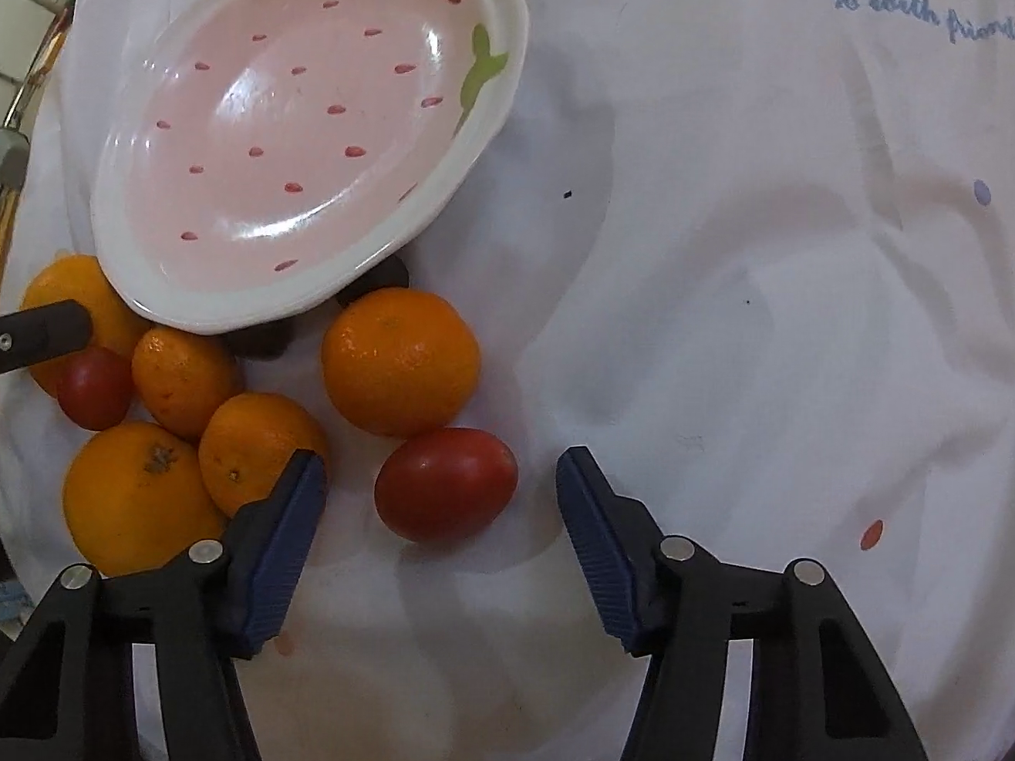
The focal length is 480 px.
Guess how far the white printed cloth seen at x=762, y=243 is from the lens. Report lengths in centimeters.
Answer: 11.4 centimeters.
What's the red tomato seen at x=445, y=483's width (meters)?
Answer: 0.036 meters.
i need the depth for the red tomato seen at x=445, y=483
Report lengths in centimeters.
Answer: 11.1 centimeters.
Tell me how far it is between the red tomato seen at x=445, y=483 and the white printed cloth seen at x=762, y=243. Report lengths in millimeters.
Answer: 112 millimeters.
